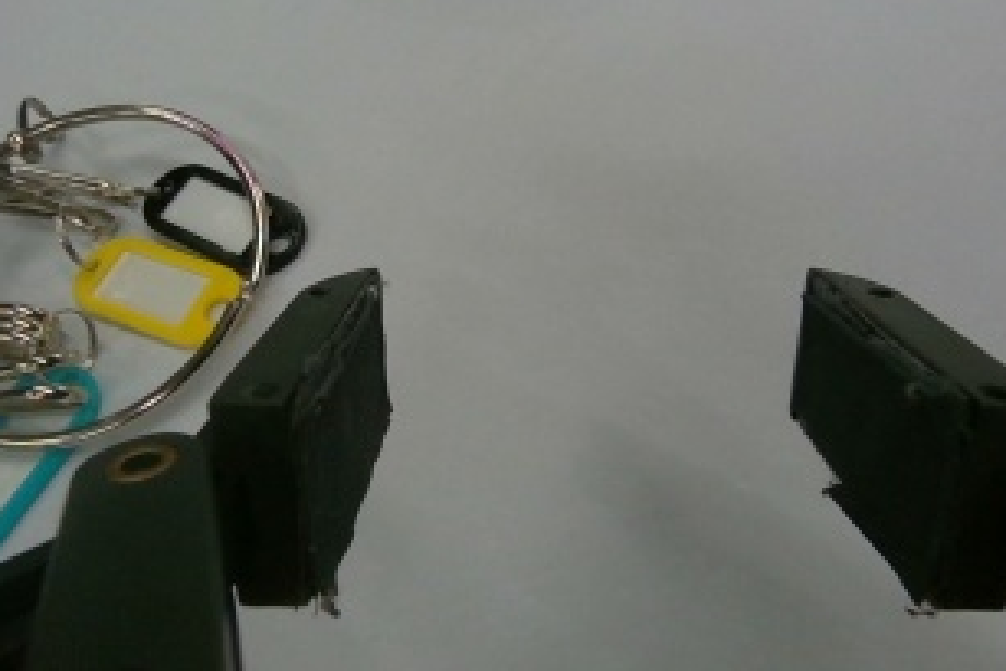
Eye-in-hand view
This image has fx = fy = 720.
- grip width for the yellow tag: 1 inch
